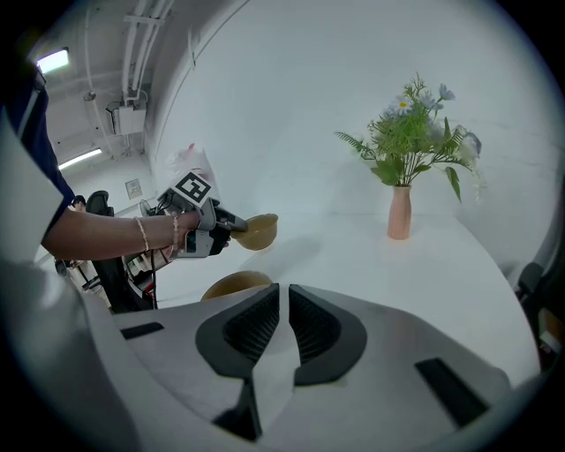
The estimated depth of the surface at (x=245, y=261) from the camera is 35 cm.
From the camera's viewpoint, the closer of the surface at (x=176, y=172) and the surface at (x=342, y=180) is the surface at (x=342, y=180).
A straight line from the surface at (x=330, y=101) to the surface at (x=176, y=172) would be 105 cm long.
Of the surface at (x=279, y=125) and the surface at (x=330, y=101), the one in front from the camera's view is the surface at (x=330, y=101).
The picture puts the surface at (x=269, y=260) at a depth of 33 cm.
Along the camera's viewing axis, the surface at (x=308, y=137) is 46 cm out.
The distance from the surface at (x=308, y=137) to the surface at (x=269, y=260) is 46 cm.
